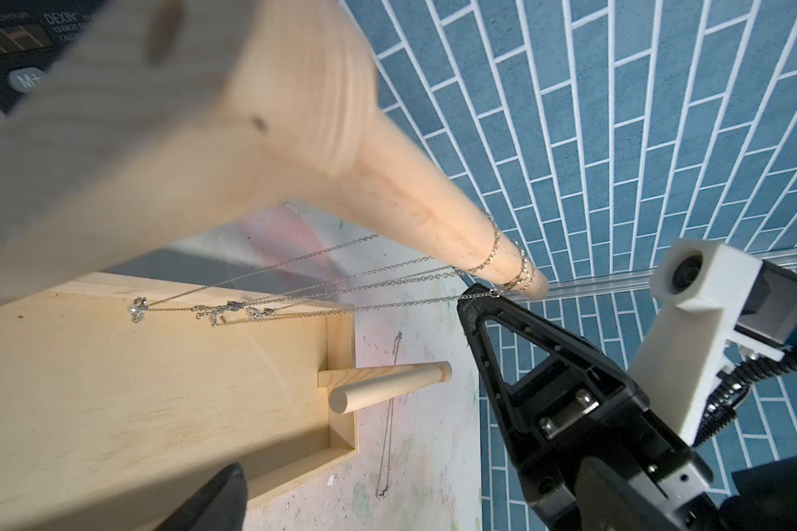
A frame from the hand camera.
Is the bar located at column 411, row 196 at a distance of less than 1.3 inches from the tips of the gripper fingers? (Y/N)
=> N
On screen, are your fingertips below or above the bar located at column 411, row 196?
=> below
